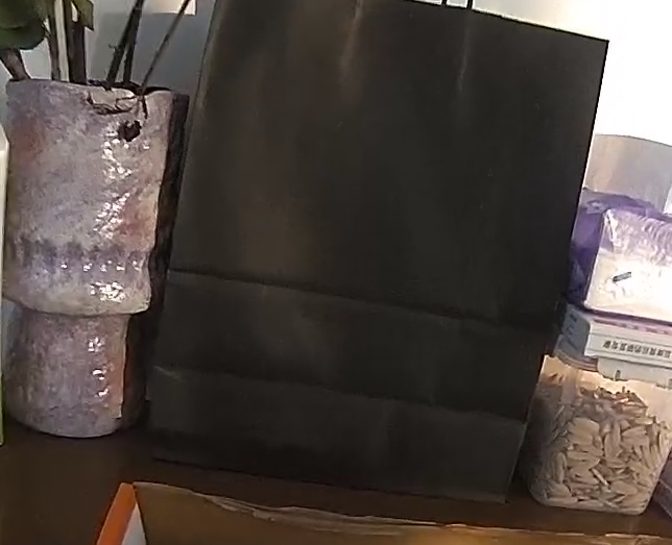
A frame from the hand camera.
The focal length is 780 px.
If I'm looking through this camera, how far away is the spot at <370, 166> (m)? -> 0.49 m
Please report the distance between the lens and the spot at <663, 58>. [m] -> 0.58 m
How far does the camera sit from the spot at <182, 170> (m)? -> 0.51 m
